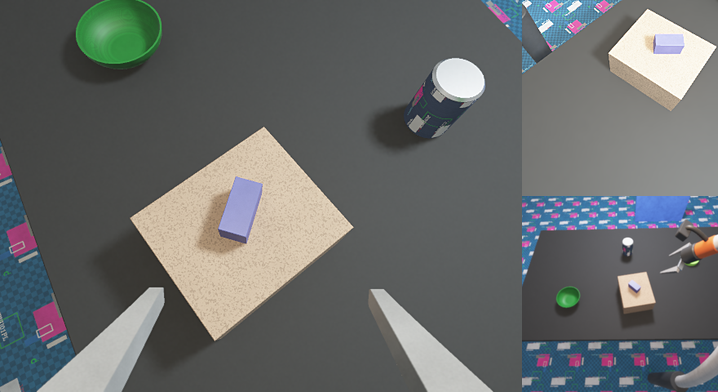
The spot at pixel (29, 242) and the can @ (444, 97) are 139 cm apart.
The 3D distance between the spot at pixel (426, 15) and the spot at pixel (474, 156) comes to 30 cm.
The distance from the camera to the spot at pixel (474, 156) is 58 cm.
